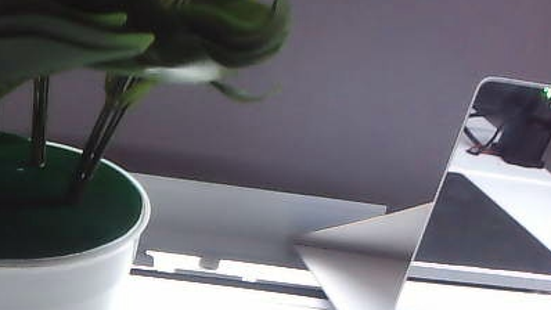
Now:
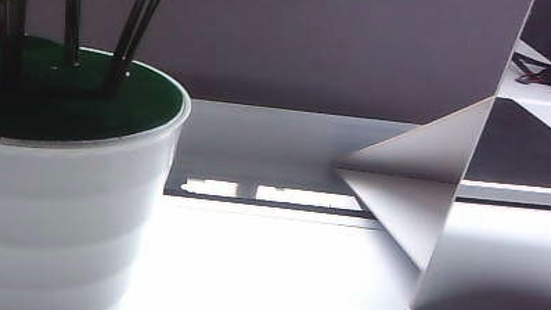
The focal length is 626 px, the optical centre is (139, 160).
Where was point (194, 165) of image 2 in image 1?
[160, 241]
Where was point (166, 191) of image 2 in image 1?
[131, 271]
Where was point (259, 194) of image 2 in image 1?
[220, 268]
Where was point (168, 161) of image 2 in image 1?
[127, 266]
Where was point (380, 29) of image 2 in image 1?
[334, 113]
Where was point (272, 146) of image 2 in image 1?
[232, 221]
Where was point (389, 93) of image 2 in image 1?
[344, 171]
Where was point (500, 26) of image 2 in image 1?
[446, 112]
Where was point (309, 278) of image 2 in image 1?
out of view
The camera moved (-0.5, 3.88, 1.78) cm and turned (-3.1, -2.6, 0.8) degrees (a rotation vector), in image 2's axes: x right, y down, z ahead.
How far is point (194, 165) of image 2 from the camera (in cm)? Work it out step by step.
Match in image 1: (160, 241)
Lens distortion: small
With the camera's turn undone = (160, 241) rotated by (3.1, 2.6, -0.8) degrees = (189, 206)
Disparity in y = 206 - 165 = 41 px
Pixels from centre = 206 - 160 = 46 px
Depth = (focal length * move down - pixels from centre * move ahead) / disparity = (626 * 3.88 - 46 * 1.78) / 41 = (2428.88 - 81.88) / 41 = 2347 / 41 = 57.2 cm
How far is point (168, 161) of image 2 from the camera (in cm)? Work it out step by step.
Match in image 1: (127, 266)
Lens distortion: small
With the camera's turn undone = (127, 266) rotated by (3.1, 2.6, -0.8) degrees = (157, 231)
Disparity in y = 231 - 161 = 70 px
Pixels from centre = 231 - 160 = 71 px
Depth = (focal length * move down - pixels from centre * move ahead) / disparity = (626 * 3.88 - 71 * 1.78) / 70 = (2428.88 - 126.38) / 70 = 2302.5 / 70 = 32.9 cm
